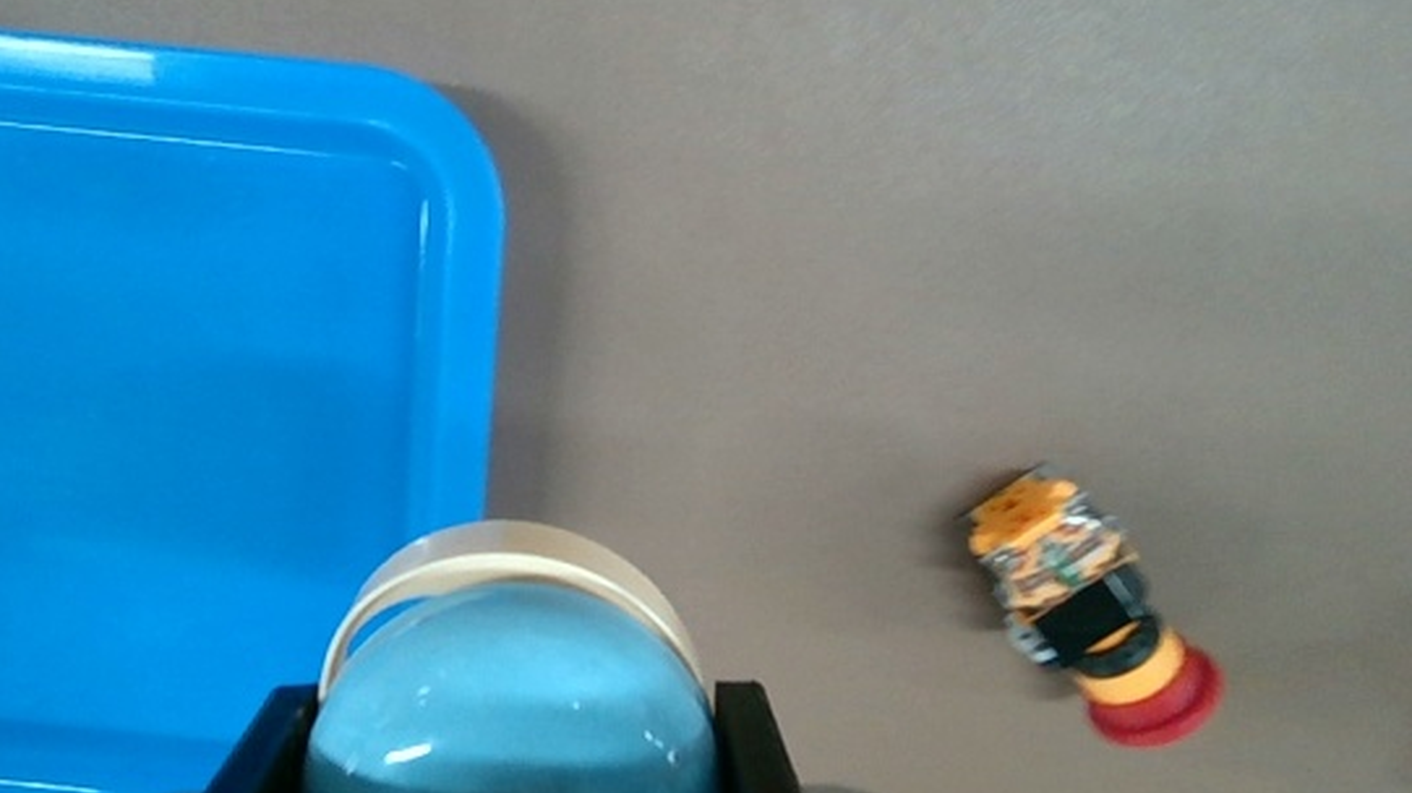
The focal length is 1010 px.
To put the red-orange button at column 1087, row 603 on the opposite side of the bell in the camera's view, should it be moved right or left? left
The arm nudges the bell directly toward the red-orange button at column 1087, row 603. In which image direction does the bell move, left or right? right
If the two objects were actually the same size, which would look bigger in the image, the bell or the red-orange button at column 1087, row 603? the bell
